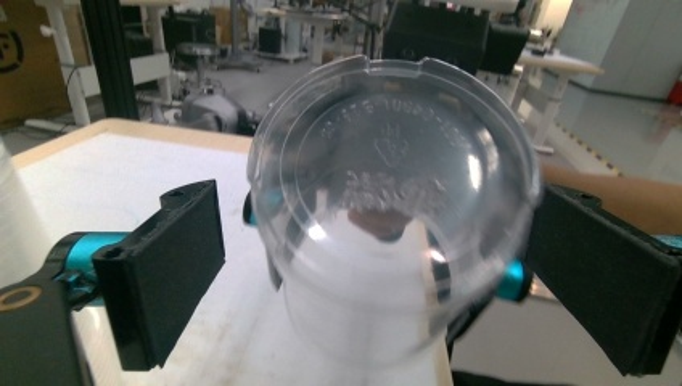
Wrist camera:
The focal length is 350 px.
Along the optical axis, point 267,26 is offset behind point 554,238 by 4.3 m.
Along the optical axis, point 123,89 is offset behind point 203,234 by 1.1 m.
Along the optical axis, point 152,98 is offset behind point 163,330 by 2.5 m.
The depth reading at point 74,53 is 1.8 m.
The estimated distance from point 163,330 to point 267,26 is 4.9 m.
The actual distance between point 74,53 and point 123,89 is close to 0.9 m.
